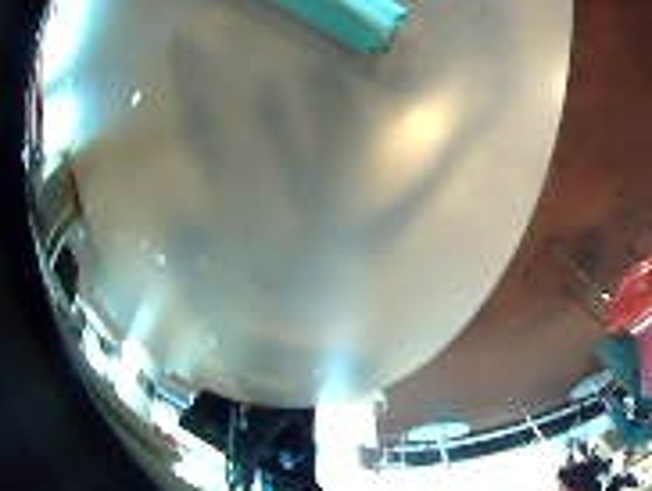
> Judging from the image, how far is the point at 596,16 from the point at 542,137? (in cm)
101.4
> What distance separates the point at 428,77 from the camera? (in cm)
13.1
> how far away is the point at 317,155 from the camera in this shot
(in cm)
18.1
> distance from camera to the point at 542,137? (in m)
0.128
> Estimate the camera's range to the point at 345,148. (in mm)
172
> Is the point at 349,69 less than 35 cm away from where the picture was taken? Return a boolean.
True
